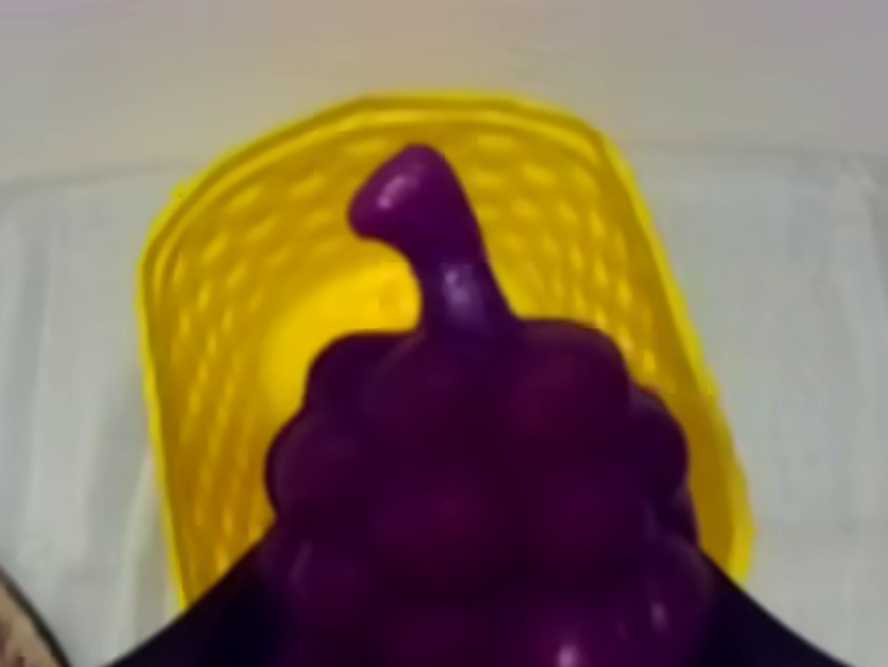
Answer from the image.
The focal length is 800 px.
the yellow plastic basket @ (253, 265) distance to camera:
0.310 meters.
